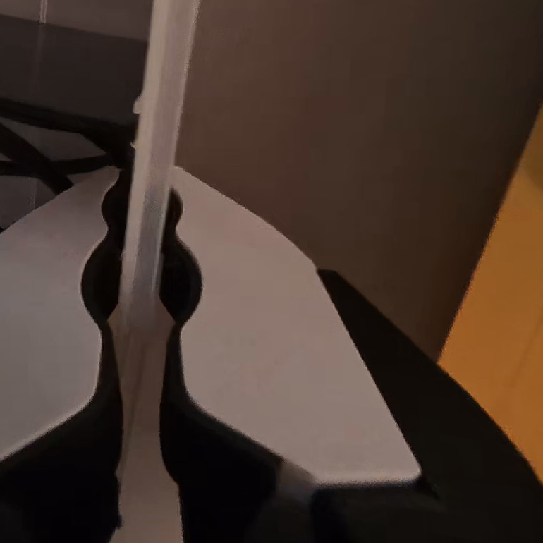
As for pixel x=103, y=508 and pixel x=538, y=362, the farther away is pixel x=103, y=508.
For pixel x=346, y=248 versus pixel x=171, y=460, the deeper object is pixel x=346, y=248.
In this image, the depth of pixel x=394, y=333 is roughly 0.09 m.
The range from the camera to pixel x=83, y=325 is 0.08 m.
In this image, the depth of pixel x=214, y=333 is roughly 0.08 m.
